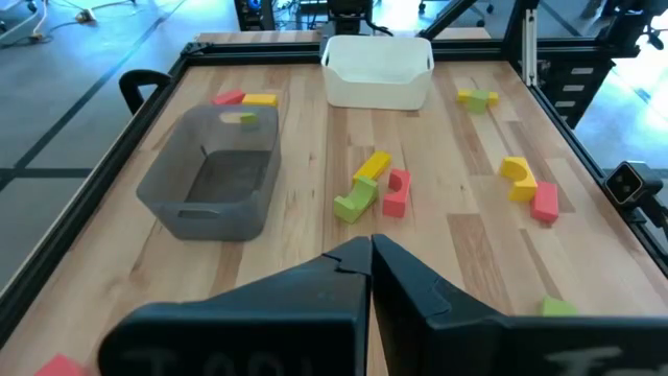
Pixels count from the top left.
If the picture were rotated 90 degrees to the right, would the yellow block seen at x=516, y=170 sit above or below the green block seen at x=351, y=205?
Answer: below
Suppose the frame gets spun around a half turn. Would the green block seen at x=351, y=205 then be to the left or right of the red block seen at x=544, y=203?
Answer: right
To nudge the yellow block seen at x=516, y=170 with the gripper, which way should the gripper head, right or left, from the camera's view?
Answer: right
